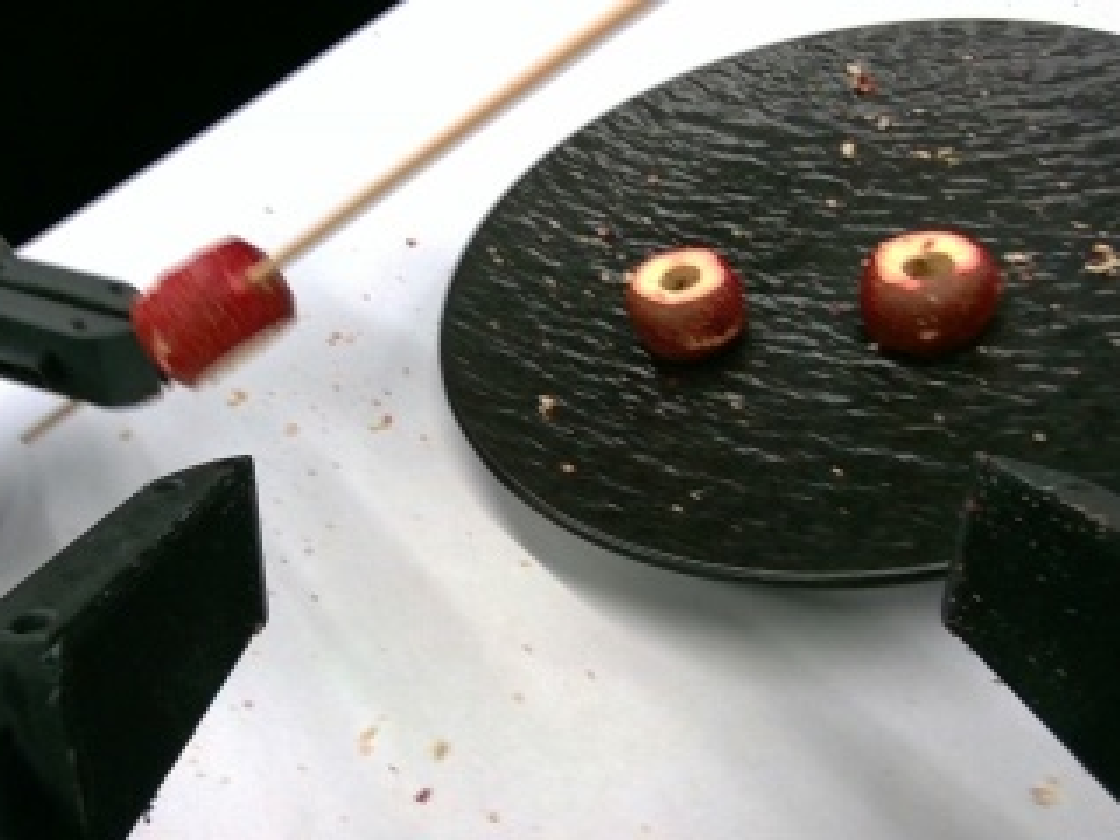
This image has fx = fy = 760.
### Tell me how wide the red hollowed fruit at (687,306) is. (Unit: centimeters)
About 2.9 centimeters

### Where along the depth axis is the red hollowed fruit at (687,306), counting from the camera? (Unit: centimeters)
About 18.9 centimeters

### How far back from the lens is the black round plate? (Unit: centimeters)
About 17.0 centimeters

